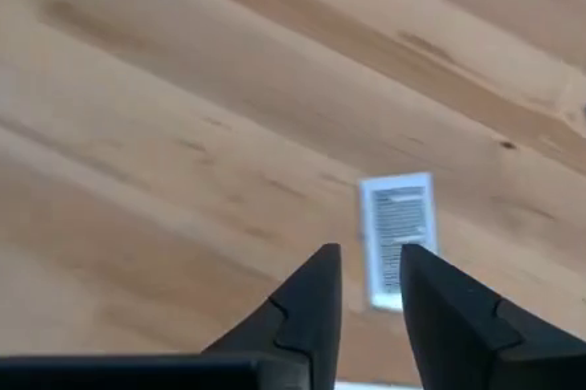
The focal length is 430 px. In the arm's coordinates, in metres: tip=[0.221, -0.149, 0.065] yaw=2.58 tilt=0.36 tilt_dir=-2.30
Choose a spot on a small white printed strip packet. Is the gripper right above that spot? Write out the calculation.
Small white printed strip packet: pixel (398, 228)
Going straight down, the gripper lands at: (347, 224)
Gap right in the picture ≈ 0.024 m
Gap up in the picture ≈ -0.002 m
Picture right, in the arm's axes = (cos(yaw), sin(yaw)) = (cos(2.58), sin(2.58)) = (-0.846, 0.533)
Picture up, in the arm's axes = (-sin(yaw), cos(yaw)) = (-0.533, -0.846)
Move = gap right * picture right + gap up * picture up = 0.024 * (-0.846, 0.533) + (-0.002) * (-0.533, -0.846) = (-0.019, 0.014) m
Goal = tip + move = (0.221, -0.149) + (-0.019, 0.014) = (0.202, -0.135) m
Distance to move = sqrt((-0.019)^2 + 0.014^2) = 0.024 m
Lined up (within 0.02 m)? 0.024 >= 0.02, so no
